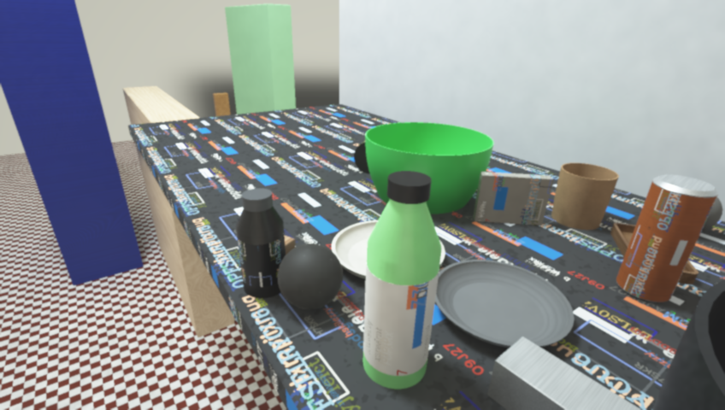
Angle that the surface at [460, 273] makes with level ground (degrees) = 37
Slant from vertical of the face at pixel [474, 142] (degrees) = 4
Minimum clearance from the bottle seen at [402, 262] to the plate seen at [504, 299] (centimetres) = 3.6
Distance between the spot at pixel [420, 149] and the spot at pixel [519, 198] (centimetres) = 23.7
